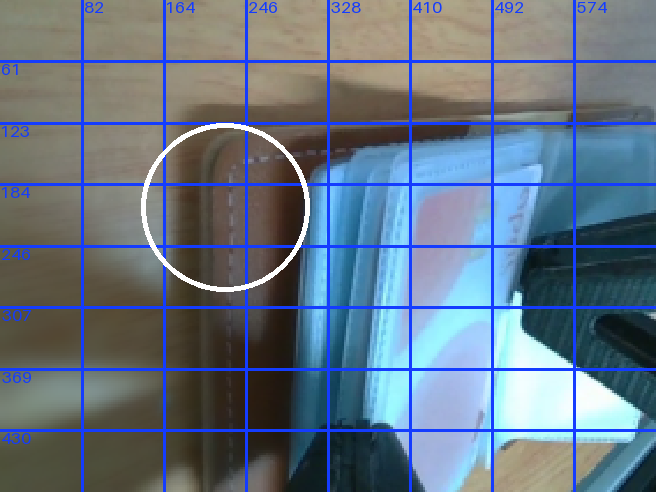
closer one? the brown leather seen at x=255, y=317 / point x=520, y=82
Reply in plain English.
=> In the comparison between the brown leather seen at x=255, y=317 and point x=520, y=82, the closer to the camera is the brown leather seen at x=255, y=317.
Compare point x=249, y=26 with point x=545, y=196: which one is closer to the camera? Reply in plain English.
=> For point x=249, y=26 versus point x=545, y=196, closer to the camera is point x=249, y=26.
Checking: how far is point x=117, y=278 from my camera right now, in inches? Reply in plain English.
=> In this image, the depth of point x=117, y=278 is roughly 3.0 inches.
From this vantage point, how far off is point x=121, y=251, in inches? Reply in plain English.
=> The camera's distance to point x=121, y=251 comes out to 2.9 inches.
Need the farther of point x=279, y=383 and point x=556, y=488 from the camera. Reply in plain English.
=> Of the pair point x=279, y=383 and point x=556, y=488, the one farther out is point x=556, y=488.
